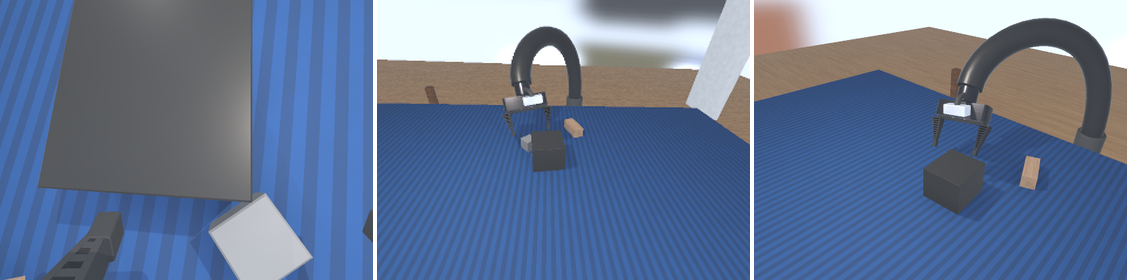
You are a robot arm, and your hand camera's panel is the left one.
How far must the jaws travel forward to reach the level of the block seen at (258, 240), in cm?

1.6

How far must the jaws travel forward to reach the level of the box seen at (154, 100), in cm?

2.8

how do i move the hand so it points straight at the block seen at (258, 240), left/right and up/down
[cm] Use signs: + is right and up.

(1.5, -2.8)

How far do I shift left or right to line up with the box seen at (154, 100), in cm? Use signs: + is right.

-4.1

